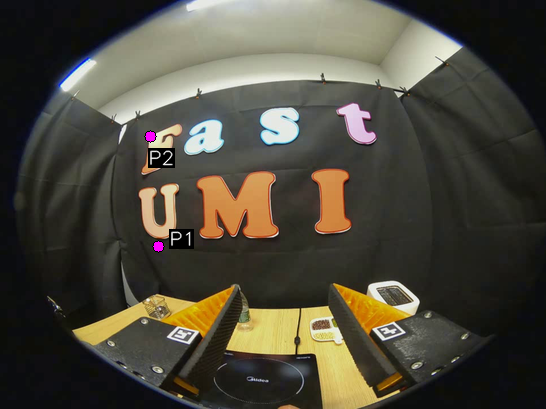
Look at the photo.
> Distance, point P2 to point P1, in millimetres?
724
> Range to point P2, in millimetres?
833
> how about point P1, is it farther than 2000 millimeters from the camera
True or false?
false
